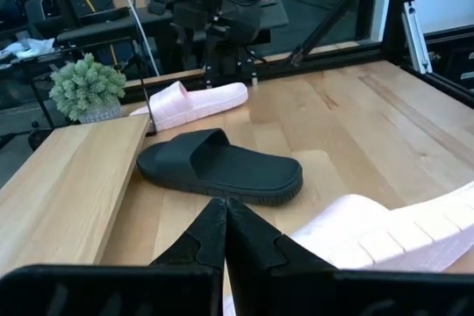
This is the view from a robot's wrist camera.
Query: If you nudge a selection box from the black slide at (194, 163) to the pale pink slide at (412, 238) on this image using arrow keys, do you press left or right?
Result: Right
Query: For someone standing opposite the camera and facing it, is the black slide at (194, 163) to their right or left of the pale pink slide at (412, 238)?
Result: Right
